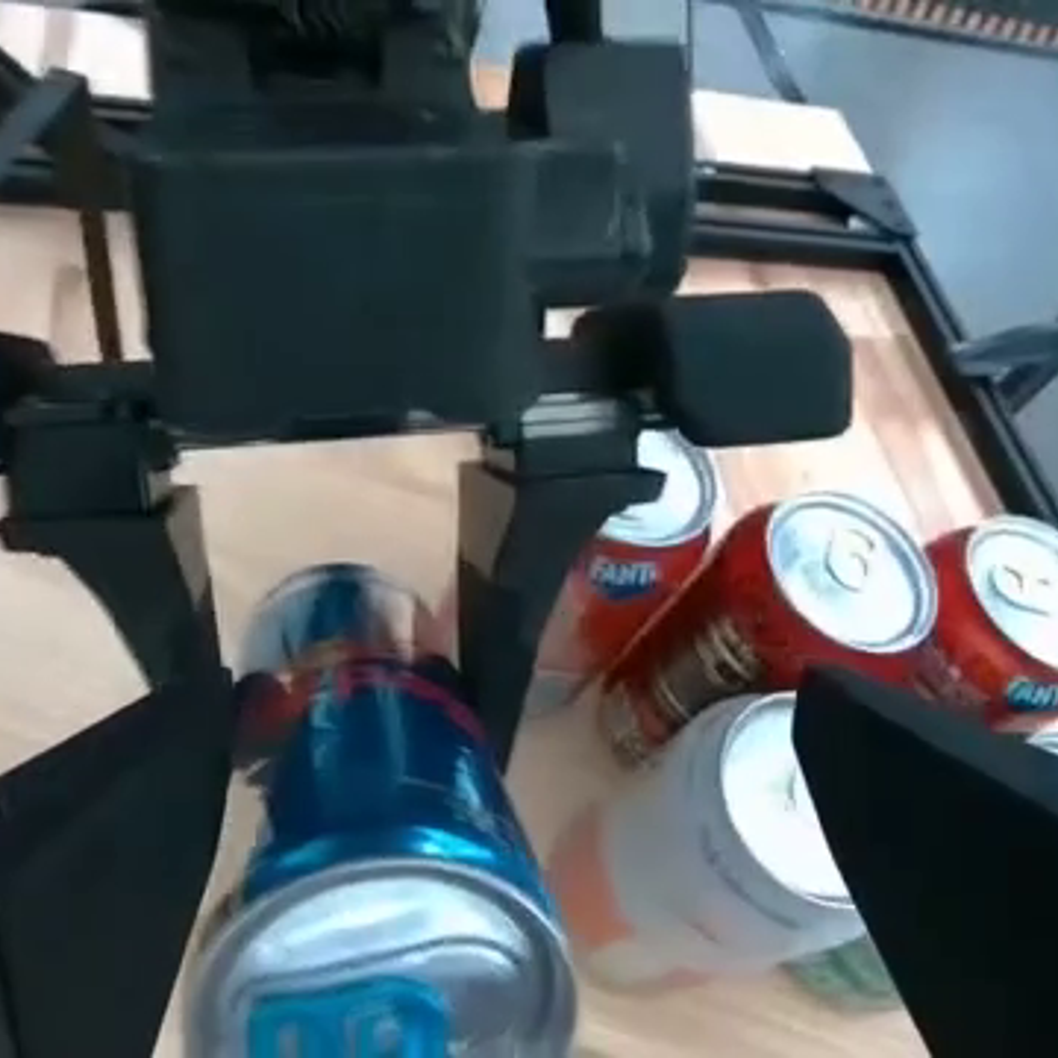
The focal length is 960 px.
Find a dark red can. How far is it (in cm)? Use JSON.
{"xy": [812, 592], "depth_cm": 27.1}
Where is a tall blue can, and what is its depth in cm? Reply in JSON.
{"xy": [389, 944], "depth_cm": 11.1}
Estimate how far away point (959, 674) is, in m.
0.289
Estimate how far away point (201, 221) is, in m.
0.107
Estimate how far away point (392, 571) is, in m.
0.392
